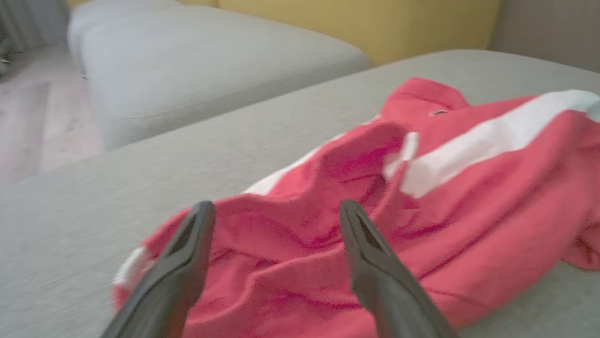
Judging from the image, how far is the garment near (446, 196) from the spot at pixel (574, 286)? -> Approximately 83 millimetres.
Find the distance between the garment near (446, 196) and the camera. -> Approximately 192 millimetres.
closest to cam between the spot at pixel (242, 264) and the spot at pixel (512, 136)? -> The spot at pixel (242, 264).
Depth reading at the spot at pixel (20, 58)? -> Approximately 2346 millimetres.
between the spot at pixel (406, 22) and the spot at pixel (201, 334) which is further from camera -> The spot at pixel (406, 22).
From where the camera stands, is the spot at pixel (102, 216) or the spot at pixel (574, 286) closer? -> The spot at pixel (574, 286).
